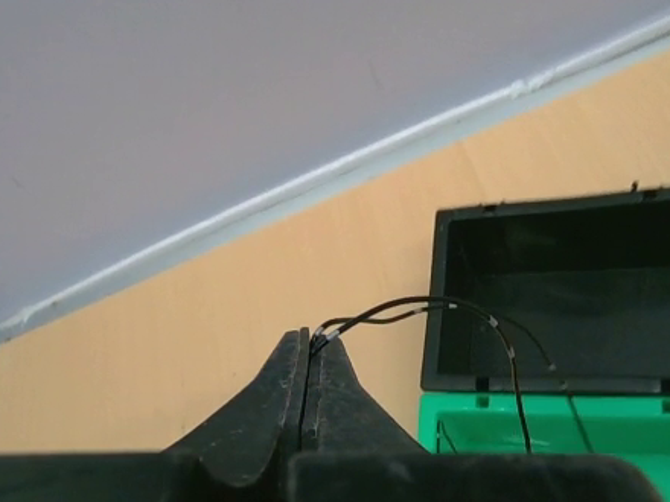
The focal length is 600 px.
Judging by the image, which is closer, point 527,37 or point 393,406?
point 393,406

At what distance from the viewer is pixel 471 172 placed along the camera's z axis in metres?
0.479

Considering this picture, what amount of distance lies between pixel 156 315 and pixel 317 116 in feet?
0.749

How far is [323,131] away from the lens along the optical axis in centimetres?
51.5

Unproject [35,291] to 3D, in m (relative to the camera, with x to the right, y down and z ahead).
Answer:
(-0.308, 0.042, 0.610)

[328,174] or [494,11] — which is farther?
[328,174]

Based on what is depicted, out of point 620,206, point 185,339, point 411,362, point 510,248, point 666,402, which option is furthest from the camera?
point 185,339

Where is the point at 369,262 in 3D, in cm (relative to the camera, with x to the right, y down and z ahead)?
(2.7, 0.9, 47.5)

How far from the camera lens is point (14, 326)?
24.60 inches

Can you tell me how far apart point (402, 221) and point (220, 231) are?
7.20 inches

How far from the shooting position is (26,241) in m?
0.550

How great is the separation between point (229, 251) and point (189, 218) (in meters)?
0.059

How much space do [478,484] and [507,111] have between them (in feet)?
1.662

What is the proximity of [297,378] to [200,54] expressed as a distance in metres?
0.373

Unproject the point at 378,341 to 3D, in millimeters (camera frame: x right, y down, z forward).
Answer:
(32, 67, 438)

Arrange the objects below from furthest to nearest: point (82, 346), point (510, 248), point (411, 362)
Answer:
point (82, 346) → point (411, 362) → point (510, 248)

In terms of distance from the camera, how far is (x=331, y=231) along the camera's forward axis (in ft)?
1.657

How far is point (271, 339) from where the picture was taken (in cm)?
47.6

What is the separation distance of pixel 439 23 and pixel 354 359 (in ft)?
0.849

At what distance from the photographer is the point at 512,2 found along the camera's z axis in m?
0.450

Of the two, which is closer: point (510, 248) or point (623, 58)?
point (510, 248)

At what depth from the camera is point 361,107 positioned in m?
0.502

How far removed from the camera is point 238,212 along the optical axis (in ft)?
1.842
